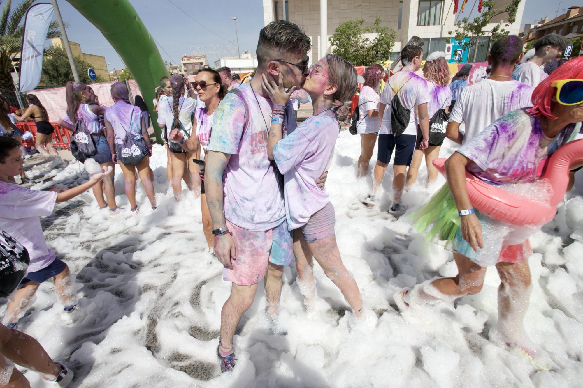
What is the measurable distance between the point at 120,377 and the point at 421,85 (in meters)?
4.12

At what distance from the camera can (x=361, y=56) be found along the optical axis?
22.4 m

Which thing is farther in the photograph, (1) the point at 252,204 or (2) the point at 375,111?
(2) the point at 375,111

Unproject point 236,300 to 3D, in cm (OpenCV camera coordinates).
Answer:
(-35, 68, 187)

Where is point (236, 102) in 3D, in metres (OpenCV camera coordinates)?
(-0.29, -0.49, 1.56)

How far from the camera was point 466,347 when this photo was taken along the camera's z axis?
2197mm

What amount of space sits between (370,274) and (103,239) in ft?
12.3

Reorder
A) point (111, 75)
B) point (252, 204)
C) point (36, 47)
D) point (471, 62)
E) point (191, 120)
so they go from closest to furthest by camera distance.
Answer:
1. point (252, 204)
2. point (191, 120)
3. point (36, 47)
4. point (471, 62)
5. point (111, 75)

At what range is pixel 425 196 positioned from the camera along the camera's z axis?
4496 millimetres

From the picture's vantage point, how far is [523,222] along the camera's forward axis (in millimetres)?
1700

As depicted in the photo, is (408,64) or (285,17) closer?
(408,64)

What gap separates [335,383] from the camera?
199cm

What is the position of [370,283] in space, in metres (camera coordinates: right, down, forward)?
(0.78, 0.89, 2.91)

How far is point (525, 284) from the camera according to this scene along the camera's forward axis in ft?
6.28

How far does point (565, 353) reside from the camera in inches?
82.0

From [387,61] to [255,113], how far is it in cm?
2189

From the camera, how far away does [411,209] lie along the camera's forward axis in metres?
4.30

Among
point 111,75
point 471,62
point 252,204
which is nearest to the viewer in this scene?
point 252,204

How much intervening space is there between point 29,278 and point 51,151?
7.67m

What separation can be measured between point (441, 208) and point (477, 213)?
30cm

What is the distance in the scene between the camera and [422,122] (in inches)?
148

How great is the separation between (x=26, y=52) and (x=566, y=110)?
42.4 feet

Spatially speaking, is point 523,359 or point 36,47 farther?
point 36,47
